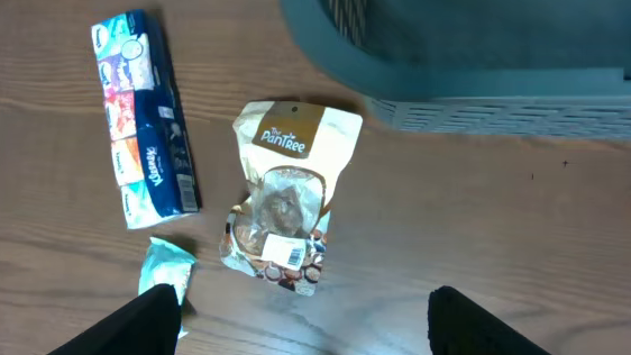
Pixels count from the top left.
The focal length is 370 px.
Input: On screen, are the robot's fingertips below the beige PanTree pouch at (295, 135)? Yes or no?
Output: yes
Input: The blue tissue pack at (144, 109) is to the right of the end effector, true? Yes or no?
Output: no
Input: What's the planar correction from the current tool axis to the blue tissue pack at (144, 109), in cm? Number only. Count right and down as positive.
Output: -19, 5
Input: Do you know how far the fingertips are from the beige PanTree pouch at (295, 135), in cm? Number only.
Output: 32
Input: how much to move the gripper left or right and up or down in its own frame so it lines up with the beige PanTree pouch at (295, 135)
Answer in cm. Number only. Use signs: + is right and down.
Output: -1, 7
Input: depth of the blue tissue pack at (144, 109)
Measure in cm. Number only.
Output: 43
